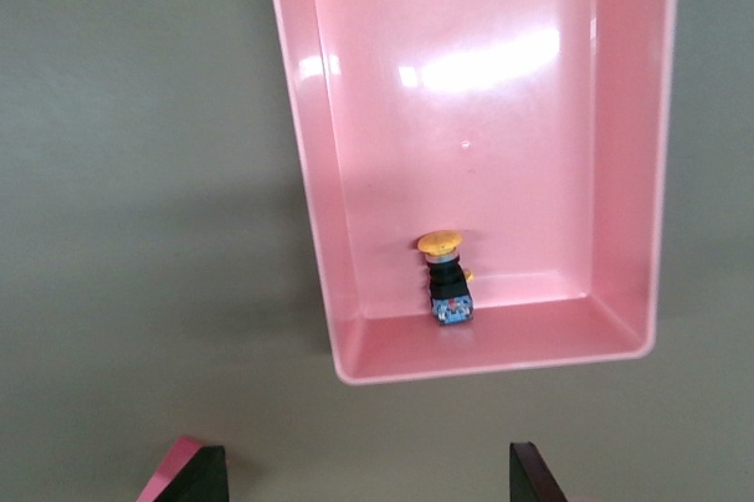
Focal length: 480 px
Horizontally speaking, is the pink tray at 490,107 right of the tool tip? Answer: yes
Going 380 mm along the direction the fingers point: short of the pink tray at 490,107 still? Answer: no
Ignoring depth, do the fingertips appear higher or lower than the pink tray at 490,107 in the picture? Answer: lower
